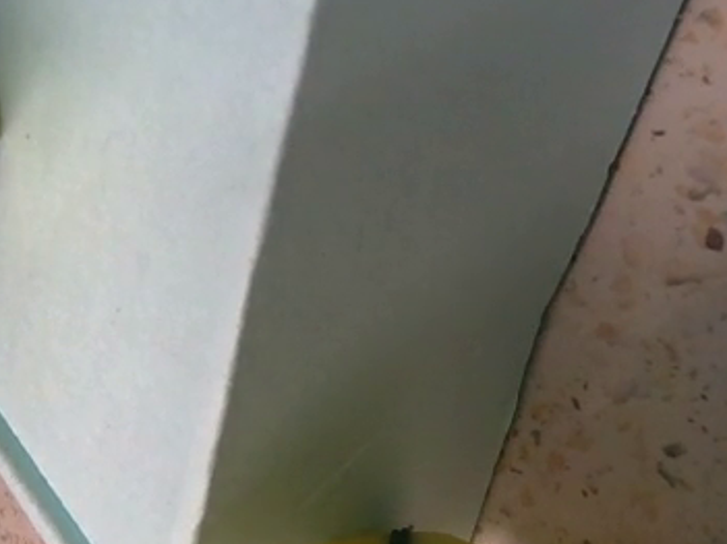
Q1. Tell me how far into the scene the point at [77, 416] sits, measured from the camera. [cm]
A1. 8.8cm.

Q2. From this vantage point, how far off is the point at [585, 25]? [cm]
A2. 6.9cm.

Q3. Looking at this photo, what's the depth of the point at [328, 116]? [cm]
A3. 6.0cm.

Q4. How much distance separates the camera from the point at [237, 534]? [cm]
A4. 7.7cm.

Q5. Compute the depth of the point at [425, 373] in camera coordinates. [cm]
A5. 8.2cm.

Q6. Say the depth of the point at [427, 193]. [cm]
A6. 6.9cm.

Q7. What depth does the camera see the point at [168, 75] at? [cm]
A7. 6.7cm.

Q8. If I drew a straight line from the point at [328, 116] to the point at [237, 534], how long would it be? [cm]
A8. 4.2cm.

